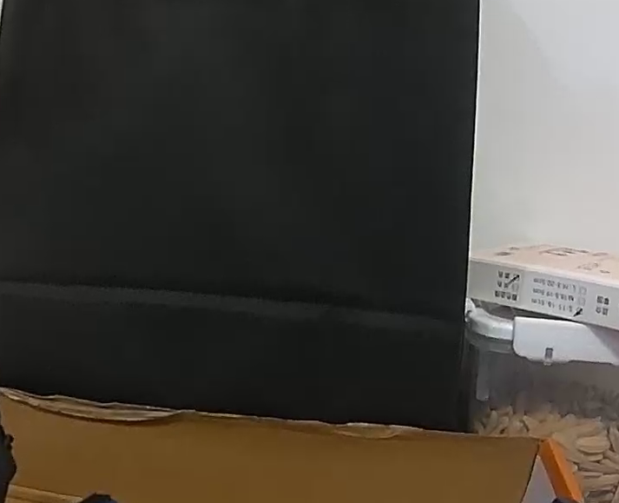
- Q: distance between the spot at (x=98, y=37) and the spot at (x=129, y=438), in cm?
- About 20.7 cm
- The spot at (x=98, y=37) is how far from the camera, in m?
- About 0.306 m
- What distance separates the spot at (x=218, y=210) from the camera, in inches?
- About 12.0 in
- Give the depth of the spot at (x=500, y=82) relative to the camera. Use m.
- About 0.380 m
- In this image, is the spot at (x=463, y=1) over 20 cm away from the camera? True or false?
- True
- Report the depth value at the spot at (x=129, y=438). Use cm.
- About 31.6 cm
